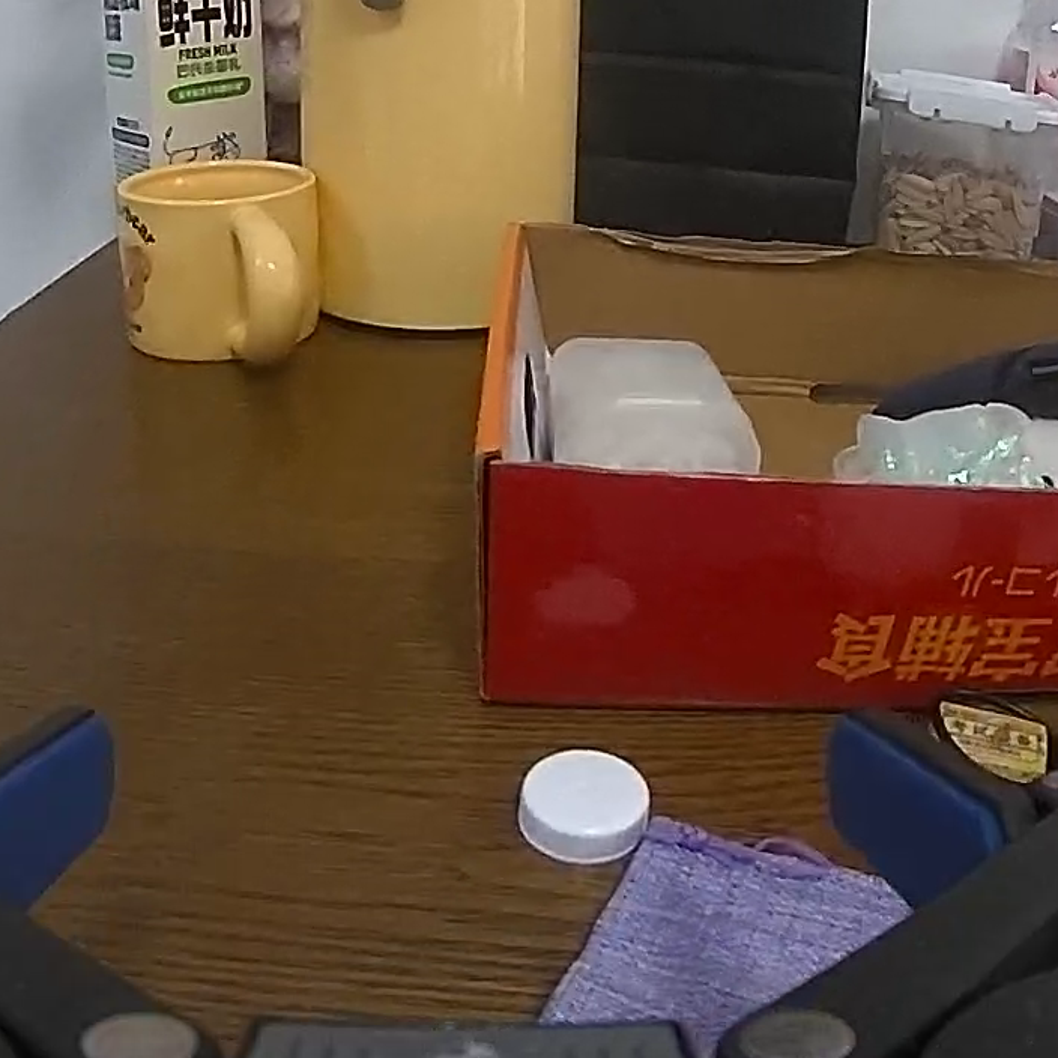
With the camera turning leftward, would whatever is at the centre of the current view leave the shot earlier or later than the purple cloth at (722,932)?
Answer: Later.
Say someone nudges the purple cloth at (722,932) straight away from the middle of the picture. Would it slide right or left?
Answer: Right.
